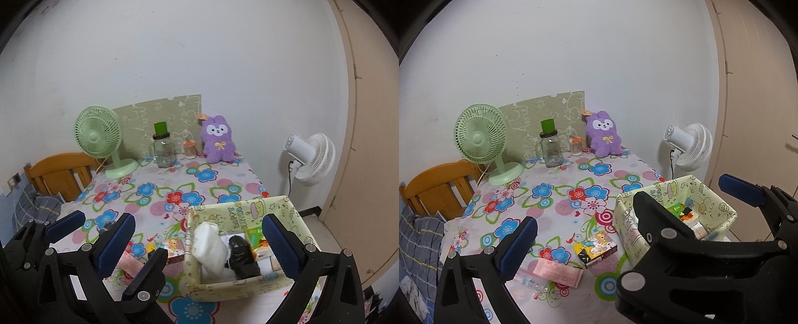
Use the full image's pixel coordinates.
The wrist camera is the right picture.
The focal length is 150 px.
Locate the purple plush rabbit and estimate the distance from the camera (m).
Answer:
[604,134], 0.626 m

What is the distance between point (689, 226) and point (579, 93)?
0.657m

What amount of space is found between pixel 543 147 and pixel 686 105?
0.897 meters

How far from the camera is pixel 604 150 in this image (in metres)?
0.628

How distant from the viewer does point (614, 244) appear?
267 millimetres

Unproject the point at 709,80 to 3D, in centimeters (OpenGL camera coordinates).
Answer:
(81.4, 69.7, -76.7)

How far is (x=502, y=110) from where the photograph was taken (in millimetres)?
540

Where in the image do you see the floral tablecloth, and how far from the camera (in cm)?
(558, 199), 42.6 cm

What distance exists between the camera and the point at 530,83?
529 mm

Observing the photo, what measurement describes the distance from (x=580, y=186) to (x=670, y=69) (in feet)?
2.726

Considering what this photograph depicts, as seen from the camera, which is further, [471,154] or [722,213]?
[471,154]

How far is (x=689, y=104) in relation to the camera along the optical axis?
0.821 meters

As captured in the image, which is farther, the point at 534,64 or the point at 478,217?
the point at 534,64

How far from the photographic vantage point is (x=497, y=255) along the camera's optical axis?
6.3 centimetres

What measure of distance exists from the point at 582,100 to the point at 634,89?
0.907 ft

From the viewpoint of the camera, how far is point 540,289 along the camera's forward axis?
0.664ft

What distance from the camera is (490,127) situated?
1.245 ft

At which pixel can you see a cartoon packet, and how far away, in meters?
(596, 248), 0.261 meters

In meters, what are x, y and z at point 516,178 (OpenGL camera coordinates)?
(-0.335, -0.017, -0.547)

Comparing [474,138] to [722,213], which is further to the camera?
[474,138]
